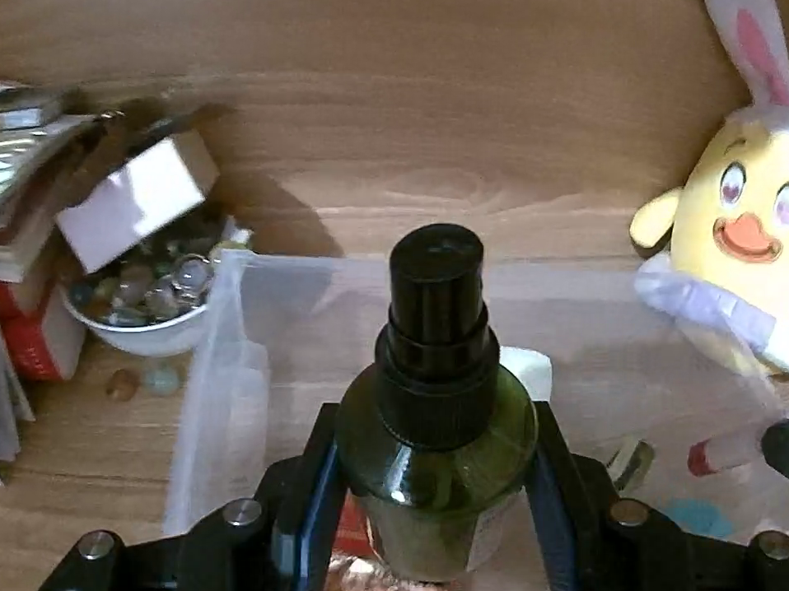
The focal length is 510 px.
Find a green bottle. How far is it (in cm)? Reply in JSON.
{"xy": [435, 427], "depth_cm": 8.3}
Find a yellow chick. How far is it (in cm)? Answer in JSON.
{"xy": [777, 216], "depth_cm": 24.7}
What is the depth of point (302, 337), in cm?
25.1
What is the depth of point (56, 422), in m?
0.207
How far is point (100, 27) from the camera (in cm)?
19.9
